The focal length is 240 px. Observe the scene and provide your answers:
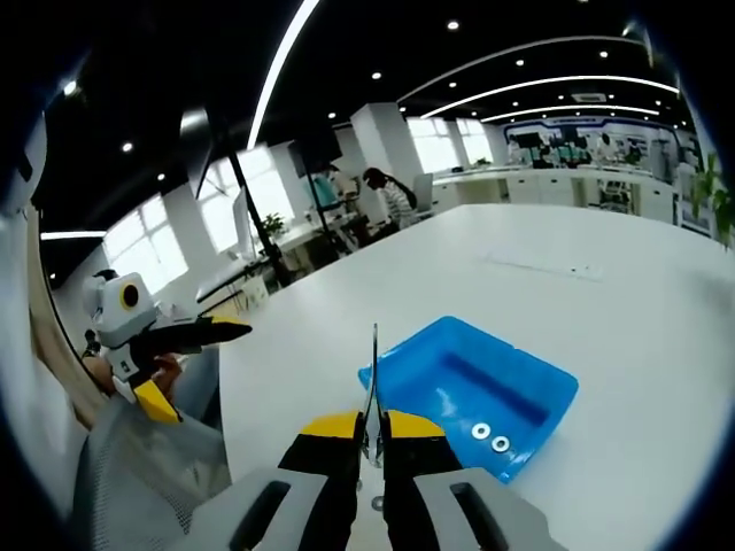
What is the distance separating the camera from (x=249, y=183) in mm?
3505

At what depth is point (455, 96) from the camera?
11.395ft

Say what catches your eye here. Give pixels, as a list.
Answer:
- tweezers [373, 369]

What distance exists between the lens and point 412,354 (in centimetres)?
25.1

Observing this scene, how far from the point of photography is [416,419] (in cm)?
8.8

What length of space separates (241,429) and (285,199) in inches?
170.27

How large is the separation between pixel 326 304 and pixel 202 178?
2.310ft

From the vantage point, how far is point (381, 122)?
10.404 ft

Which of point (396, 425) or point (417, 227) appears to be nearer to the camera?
point (396, 425)

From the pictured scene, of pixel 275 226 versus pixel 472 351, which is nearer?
pixel 472 351

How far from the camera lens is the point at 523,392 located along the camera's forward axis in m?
0.179

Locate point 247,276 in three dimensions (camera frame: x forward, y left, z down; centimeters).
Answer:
(67.5, 37.6, -5.9)

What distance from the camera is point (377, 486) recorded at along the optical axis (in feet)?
0.529

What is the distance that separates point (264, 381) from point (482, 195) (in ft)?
11.469

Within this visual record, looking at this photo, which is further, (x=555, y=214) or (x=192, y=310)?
(x=192, y=310)

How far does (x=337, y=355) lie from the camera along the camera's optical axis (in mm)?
354

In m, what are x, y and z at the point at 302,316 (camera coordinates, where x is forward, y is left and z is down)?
(0.515, 0.148, 0.046)

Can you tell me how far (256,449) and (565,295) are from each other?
1.564 ft
